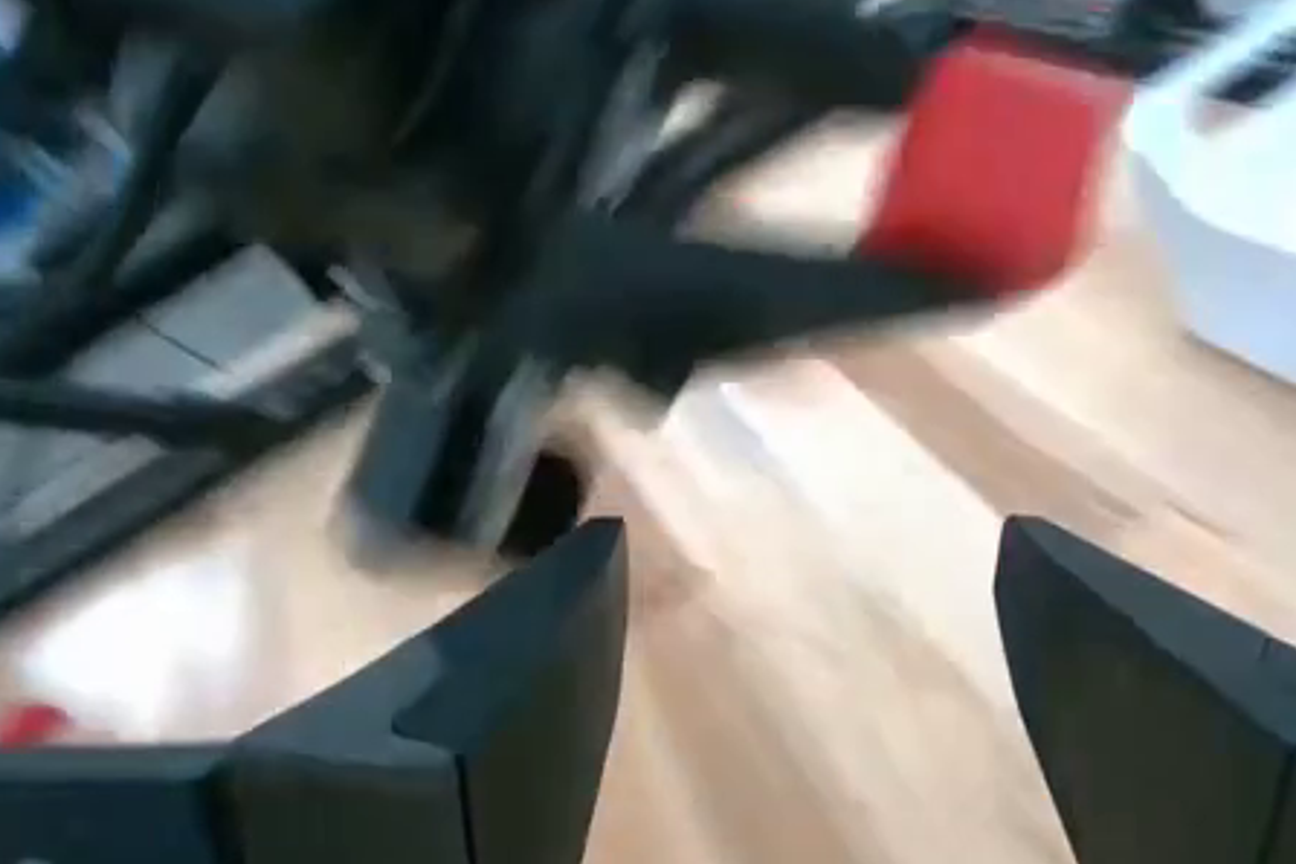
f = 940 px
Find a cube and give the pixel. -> (995, 149)
